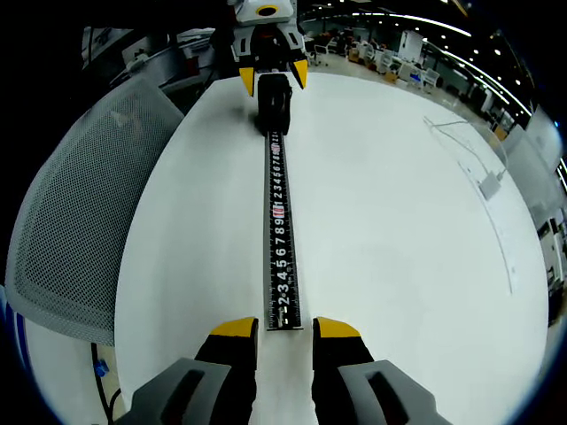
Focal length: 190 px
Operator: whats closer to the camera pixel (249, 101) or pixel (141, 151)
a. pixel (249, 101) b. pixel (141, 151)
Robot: b
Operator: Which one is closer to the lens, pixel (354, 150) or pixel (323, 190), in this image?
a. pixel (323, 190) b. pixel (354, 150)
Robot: a
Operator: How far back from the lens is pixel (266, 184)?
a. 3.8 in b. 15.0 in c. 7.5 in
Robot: c
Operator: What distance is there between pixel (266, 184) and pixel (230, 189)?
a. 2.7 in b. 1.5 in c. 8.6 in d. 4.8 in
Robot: b
